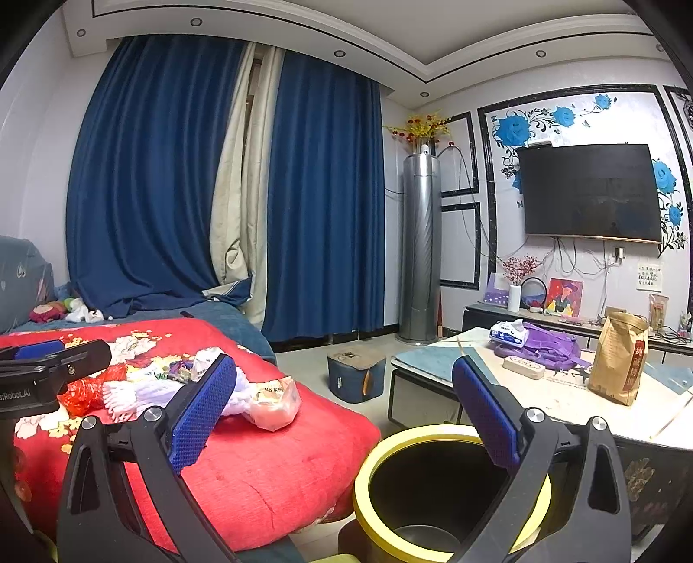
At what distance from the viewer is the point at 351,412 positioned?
0.361m

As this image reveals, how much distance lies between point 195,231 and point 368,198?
145.6 cm

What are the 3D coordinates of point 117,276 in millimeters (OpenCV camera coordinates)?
(-1402, -48, 1198)

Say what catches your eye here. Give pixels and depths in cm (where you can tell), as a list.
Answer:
- low table (563,399)
- yellow-rimmed black bin (450,490): 34.7 cm
- purple bag (550,342): 79.5 cm
- blue stool (357,374): 132.0 cm
- brown paper bag (620,359)

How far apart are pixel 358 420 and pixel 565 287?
2.015 meters

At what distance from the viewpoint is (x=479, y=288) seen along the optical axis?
2196 mm

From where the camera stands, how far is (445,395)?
723mm

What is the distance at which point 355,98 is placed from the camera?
6.938 feet

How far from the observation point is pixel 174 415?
67 millimetres

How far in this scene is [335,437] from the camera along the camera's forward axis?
280 millimetres

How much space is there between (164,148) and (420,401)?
209.2 cm

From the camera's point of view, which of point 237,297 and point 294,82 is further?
point 294,82

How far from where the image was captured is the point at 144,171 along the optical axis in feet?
4.245

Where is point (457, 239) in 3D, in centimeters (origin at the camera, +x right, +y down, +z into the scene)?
(108.3, -43.2, 236.9)

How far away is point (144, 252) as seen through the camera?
137.8 centimetres

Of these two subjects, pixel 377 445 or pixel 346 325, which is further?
pixel 346 325

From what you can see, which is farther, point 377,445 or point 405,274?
point 405,274

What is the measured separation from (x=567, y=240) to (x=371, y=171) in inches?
70.22
